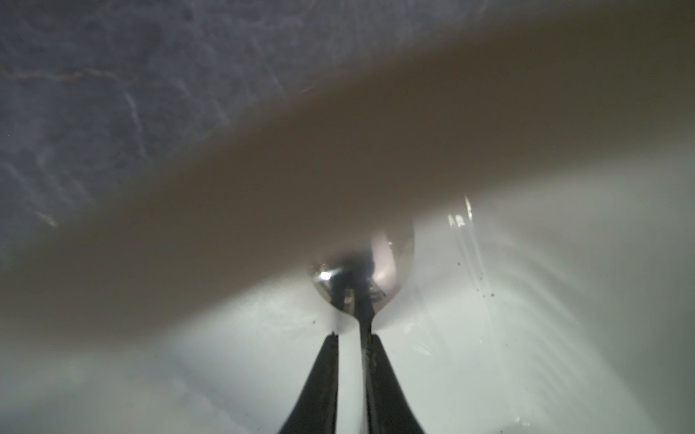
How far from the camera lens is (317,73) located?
0.064 meters

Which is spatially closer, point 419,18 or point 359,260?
point 419,18

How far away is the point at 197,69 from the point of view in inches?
2.43

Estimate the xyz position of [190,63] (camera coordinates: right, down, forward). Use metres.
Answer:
(-0.040, -0.034, 0.061)

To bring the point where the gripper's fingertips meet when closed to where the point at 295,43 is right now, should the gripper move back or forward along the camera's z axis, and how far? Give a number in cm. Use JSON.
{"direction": "back", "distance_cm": 3.3}

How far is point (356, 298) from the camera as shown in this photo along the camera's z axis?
0.099 m

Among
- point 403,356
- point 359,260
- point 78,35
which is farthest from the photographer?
point 403,356

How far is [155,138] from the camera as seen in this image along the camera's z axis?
0.067 m

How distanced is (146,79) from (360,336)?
0.111 meters

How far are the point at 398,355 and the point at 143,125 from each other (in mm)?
126

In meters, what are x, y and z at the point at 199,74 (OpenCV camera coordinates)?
(-0.039, -0.032, 0.062)

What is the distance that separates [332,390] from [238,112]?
7.5 cm

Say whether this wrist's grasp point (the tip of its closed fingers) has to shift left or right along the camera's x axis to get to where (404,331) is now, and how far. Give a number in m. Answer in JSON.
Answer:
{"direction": "right", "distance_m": 0.025}

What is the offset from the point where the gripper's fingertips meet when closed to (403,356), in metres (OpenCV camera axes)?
(0.026, 0.015, 0.022)

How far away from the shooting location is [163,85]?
0.204 feet

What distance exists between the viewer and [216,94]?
0.064m

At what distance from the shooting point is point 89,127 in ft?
0.212

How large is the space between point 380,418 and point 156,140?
0.089 meters

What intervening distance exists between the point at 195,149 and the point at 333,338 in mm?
74

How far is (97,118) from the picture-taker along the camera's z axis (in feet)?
0.210

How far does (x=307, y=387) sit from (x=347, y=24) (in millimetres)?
90

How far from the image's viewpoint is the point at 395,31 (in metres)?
0.062

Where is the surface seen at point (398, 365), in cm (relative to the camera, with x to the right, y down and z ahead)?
(2.3, 7.1, 11.8)

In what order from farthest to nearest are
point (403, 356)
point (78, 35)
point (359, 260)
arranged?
1. point (403, 356)
2. point (359, 260)
3. point (78, 35)

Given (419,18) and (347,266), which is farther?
(347,266)

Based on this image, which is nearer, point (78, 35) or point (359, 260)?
point (78, 35)

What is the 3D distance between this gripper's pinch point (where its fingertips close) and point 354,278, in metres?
0.026
